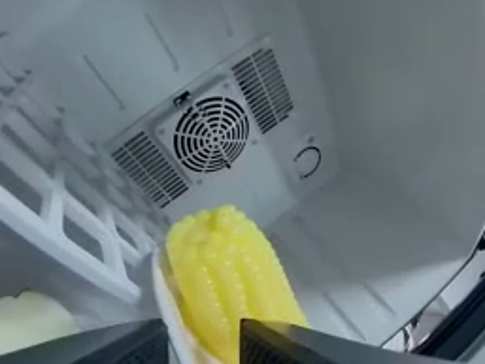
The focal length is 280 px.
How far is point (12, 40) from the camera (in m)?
0.16
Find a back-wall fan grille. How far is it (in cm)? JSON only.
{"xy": [214, 140], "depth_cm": 27.3}
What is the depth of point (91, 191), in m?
0.14
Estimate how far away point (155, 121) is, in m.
0.25
